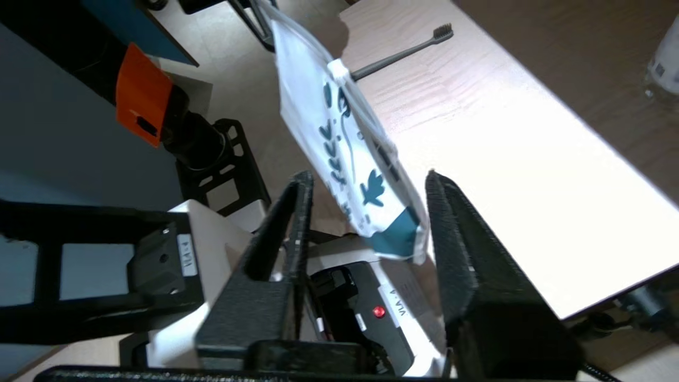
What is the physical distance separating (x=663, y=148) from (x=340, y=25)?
401mm

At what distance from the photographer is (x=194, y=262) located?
0.289 metres

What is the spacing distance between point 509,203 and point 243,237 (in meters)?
0.299

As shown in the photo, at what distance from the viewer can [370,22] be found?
47.5 cm

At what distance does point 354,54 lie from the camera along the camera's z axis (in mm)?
458

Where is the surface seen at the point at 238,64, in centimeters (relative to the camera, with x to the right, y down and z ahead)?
(-56.3, -68.2, 184.1)

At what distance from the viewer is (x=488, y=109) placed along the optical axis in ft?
1.180

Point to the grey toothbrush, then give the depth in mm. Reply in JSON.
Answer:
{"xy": [403, 51], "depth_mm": 425}

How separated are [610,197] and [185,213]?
37.6cm

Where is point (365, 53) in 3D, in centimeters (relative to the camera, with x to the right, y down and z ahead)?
(3.0, -18.3, 45.3)

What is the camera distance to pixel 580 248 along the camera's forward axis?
0.920ft

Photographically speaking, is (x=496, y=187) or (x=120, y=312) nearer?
(x=120, y=312)

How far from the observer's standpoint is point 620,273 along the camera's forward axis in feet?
0.867

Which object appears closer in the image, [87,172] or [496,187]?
[496,187]

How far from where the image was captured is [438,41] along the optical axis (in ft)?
1.363

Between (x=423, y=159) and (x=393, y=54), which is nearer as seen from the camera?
(x=423, y=159)

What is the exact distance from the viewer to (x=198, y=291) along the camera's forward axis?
0.275 meters

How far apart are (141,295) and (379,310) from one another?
25.38 inches
